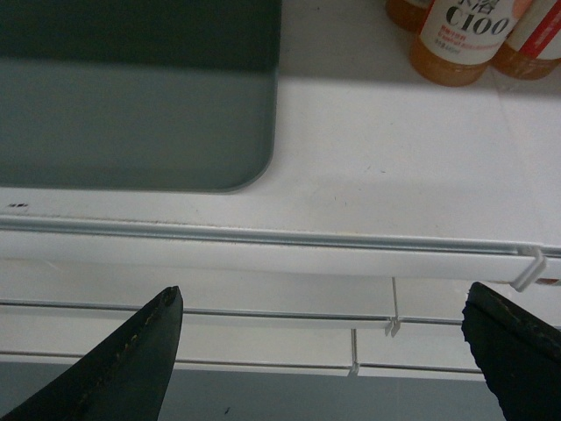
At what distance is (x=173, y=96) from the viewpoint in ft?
0.835

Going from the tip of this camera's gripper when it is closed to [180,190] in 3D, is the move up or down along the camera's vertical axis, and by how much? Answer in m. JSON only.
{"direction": "up", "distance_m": 0.040}

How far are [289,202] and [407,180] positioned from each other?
8.1 cm

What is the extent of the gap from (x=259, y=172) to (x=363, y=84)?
12.0cm

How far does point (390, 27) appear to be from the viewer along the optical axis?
0.309m

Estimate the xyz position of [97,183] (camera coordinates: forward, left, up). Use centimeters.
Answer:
(22.0, 11.9, 2.1)

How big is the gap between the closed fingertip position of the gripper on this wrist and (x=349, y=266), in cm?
12.7

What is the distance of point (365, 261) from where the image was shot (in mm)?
221

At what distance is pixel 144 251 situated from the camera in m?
0.217

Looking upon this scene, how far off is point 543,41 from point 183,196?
0.285 meters

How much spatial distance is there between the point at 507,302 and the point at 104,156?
23.3 centimetres

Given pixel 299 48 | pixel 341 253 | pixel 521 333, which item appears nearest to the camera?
pixel 521 333

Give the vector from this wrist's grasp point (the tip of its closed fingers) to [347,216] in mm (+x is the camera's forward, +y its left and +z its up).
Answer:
(121, -29, 24)

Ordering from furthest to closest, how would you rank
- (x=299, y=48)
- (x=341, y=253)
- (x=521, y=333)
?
(x=299, y=48), (x=341, y=253), (x=521, y=333)

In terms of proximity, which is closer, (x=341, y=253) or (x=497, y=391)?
(x=497, y=391)

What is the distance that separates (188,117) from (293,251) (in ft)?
0.393

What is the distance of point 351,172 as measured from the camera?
0.237m

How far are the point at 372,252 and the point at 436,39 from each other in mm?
170

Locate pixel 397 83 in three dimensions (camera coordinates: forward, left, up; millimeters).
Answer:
(276, -87, 106)

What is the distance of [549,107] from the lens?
10.58 inches

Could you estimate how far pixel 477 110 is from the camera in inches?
10.55

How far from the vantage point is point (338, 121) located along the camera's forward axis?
256 mm

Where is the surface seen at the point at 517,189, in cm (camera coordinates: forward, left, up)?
(23.7, -15.6, 1.9)

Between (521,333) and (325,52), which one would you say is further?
(325,52)

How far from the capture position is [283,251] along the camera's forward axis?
21.6 cm

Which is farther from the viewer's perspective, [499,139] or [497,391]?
[499,139]

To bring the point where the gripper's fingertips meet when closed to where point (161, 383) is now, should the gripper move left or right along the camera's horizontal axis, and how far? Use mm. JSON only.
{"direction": "left", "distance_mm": 41}
